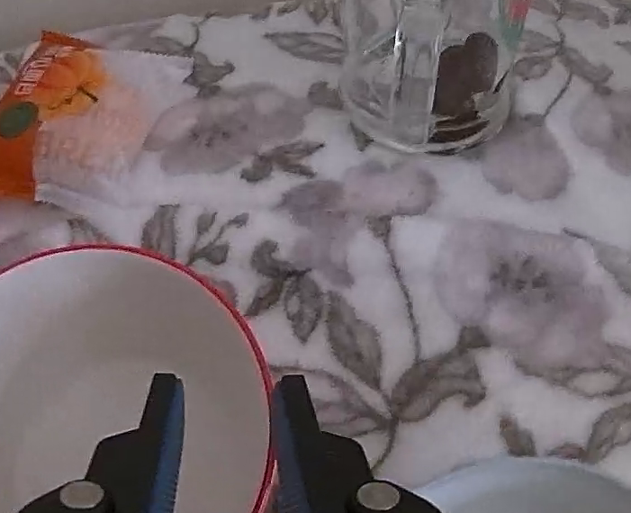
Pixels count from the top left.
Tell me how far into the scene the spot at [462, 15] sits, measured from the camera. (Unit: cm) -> 18 cm
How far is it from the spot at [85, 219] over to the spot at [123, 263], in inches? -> 4 in
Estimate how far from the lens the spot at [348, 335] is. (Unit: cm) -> 20 cm
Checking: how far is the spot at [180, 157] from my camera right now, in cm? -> 25 cm
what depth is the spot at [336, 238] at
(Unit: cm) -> 22 cm
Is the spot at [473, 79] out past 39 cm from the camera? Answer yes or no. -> No
